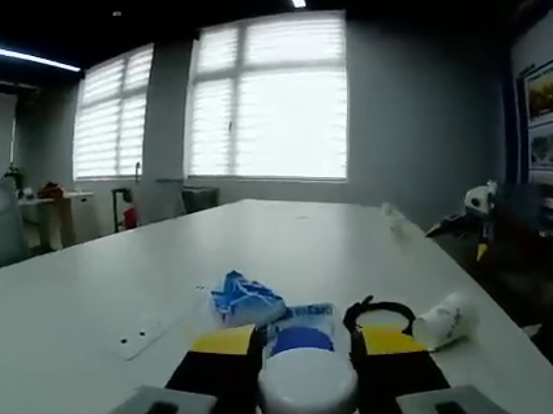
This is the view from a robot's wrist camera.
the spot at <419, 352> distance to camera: 80 millimetres
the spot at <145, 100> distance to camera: 3039 millimetres
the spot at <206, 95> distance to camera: 2821 millimetres
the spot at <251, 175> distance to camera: 2765 millimetres
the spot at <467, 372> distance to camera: 241 millimetres
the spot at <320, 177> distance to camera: 2547 millimetres
